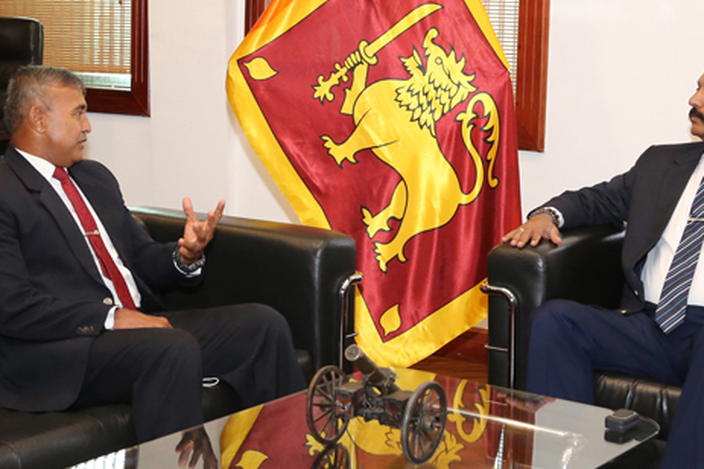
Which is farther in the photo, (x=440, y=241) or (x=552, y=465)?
(x=440, y=241)

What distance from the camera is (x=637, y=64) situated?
3943 millimetres

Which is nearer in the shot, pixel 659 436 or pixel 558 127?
pixel 659 436

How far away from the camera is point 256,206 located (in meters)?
4.94

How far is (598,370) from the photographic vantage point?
9.08 ft

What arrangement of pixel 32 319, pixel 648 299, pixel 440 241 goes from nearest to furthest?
pixel 32 319 → pixel 648 299 → pixel 440 241

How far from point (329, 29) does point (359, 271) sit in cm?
87

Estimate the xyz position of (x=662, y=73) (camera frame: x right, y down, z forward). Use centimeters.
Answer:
(120, -62, 389)

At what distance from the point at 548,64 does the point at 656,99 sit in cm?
48

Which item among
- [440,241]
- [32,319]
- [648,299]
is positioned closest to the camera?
[32,319]

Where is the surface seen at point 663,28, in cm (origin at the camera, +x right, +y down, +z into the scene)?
(120, -79, 386)

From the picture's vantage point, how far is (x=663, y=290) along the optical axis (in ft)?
9.37

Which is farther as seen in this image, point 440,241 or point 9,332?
point 440,241

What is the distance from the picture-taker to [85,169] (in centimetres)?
293

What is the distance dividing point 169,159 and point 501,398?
2992mm

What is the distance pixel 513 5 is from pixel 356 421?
2.50m

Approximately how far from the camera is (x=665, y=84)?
3890 mm

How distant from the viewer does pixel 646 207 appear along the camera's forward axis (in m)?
3.01

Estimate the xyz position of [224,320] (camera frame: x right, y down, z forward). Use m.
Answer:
(-0.35, 0.23, 2.79)

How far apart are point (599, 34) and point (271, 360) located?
209 centimetres

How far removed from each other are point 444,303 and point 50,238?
4.86 feet

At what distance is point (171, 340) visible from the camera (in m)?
2.48

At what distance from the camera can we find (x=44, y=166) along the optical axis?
273 centimetres
